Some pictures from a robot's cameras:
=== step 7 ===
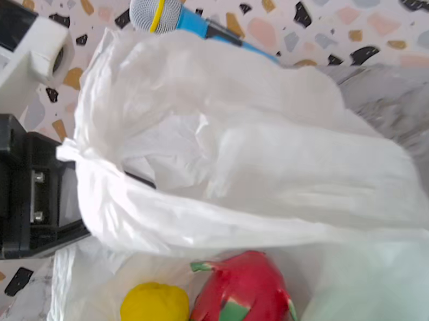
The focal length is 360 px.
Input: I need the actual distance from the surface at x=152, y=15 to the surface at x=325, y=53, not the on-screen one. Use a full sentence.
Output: The estimated distance from the surface at x=325, y=53 to the surface at x=152, y=15 is 38.2 centimetres.
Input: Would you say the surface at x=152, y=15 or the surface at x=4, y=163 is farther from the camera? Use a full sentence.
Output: Of the surface at x=152, y=15 and the surface at x=4, y=163, the one with the larger depth is the surface at x=152, y=15.
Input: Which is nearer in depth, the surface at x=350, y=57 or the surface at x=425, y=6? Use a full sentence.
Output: Of the surface at x=350, y=57 and the surface at x=425, y=6, the one in front from the camera's view is the surface at x=425, y=6.
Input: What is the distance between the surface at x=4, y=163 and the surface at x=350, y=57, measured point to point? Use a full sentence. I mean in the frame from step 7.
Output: The distance separating the surface at x=4, y=163 and the surface at x=350, y=57 is roughly 59.2 centimetres.
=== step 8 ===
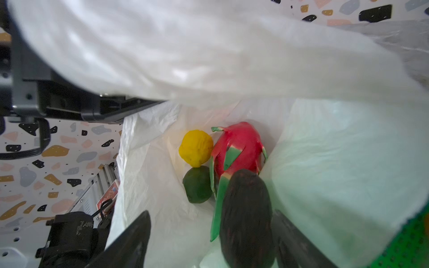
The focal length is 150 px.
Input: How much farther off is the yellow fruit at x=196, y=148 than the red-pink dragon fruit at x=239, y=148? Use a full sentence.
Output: The additional distance from the camera to the yellow fruit at x=196, y=148, beyond the red-pink dragon fruit at x=239, y=148, is 4.1 centimetres.
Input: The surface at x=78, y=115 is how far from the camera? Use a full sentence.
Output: The z-distance from the camera to the surface at x=78, y=115 is 12.1 centimetres.
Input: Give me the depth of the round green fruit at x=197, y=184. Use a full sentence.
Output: The round green fruit at x=197, y=184 has a depth from the camera of 27.7 centimetres.
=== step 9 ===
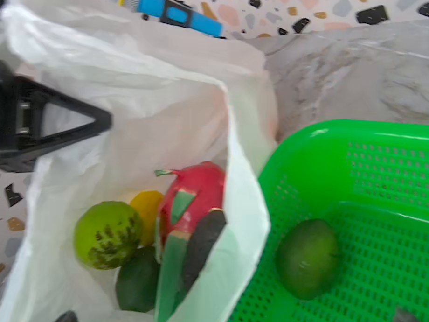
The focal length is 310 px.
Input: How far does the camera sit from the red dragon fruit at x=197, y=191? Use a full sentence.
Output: The distance between the lens and the red dragon fruit at x=197, y=191 is 37.6 centimetres.
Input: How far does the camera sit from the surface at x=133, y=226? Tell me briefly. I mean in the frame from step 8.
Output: The depth of the surface at x=133, y=226 is 7.8 centimetres.
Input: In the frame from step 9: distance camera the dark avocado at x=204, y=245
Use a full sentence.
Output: The dark avocado at x=204, y=245 has a depth from the camera of 31.4 centimetres.
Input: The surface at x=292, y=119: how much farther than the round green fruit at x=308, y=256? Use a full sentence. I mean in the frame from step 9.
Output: Along the depth axis, the surface at x=292, y=119 lies beyond the round green fruit at x=308, y=256 by 20.8 centimetres.
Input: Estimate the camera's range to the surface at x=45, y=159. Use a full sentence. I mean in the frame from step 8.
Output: The surface at x=45, y=159 appears at a camera distance of 48.1 centimetres.
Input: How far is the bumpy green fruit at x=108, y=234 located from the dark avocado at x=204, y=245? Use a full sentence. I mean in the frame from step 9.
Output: The distance of the bumpy green fruit at x=108, y=234 from the dark avocado at x=204, y=245 is about 11.5 centimetres.
